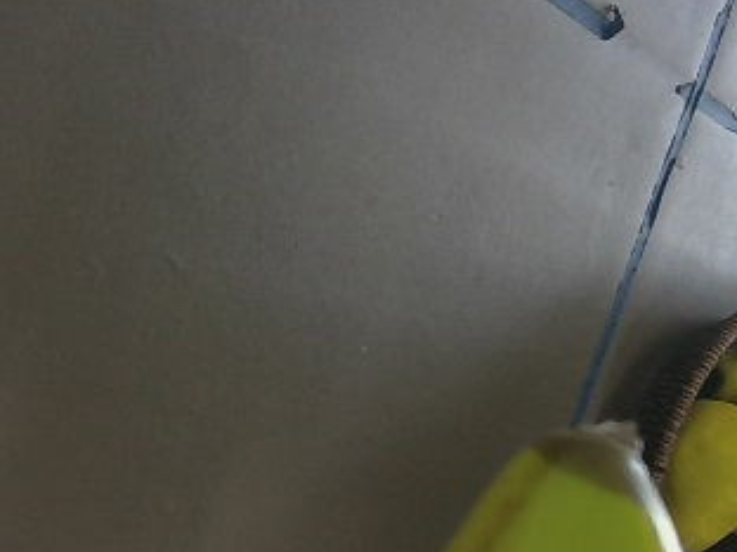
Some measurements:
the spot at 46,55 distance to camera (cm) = 33.7
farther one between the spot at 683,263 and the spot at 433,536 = spot at 683,263
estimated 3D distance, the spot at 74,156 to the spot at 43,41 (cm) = 3.8
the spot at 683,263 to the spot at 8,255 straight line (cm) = 40.9
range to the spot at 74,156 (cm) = 35.2
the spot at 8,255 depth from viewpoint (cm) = 34.5
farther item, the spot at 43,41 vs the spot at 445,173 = spot at 445,173
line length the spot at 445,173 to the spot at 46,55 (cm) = 19.3
